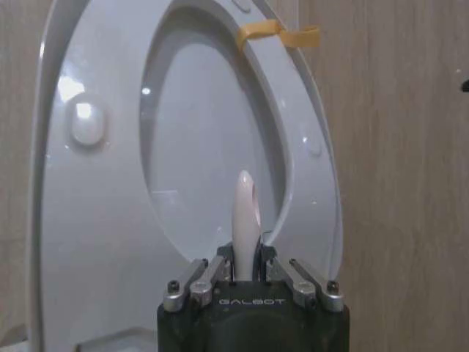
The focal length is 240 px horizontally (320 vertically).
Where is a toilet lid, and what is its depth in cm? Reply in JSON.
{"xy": [162, 111], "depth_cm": 33.5}
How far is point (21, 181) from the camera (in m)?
0.441
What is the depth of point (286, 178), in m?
0.354
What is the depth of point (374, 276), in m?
0.637
